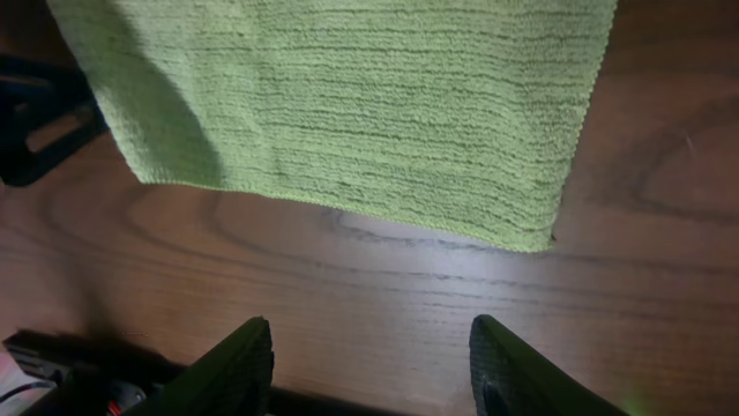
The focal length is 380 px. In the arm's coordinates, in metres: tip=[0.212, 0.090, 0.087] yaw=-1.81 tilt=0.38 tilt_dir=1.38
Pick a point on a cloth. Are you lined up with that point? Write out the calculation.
Cloth: pixel (388, 109)
Going straight down, the gripper lands at: (444, 195)
Gap right in the picture ~ -0.030 m
Gap up in the picture ~ 0.038 m
Picture right, in the arm's axes = (cos(yaw), sin(yaw)) = (cos(-1.81), sin(-1.81)) = (-0.237, -0.972)
Picture up, in the arm's axes = (-sin(yaw), cos(yaw)) = (0.972, -0.237)
Move = gap right * picture right + gap up * picture up = -0.030 * (-0.237, -0.972) + 0.038 * (0.972, -0.237) = (0.044, 0.020) m
Goal = tip + move = (0.212, 0.090) + (0.044, 0.020) = (0.256, 0.110) m
Length of the move = sqrt(0.044**2 + 0.020**2) = 0.048 m
Lined up (within 0.02 m)? 0.048 >= 0.02, so no
